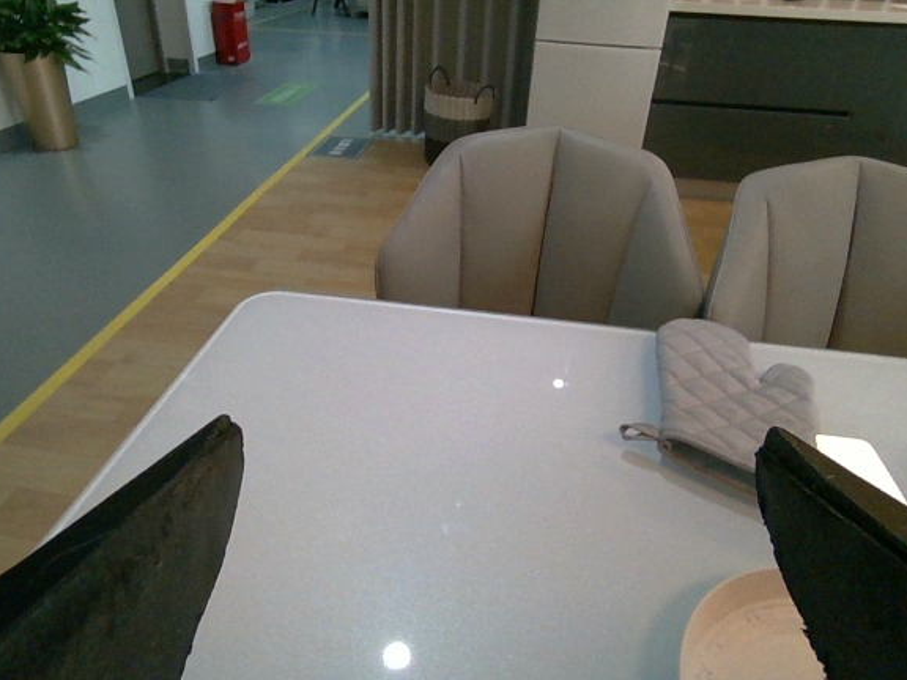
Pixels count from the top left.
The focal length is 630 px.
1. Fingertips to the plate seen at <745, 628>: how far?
approximately 0.432 metres
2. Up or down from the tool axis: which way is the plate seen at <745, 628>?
down
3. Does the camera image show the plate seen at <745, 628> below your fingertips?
yes
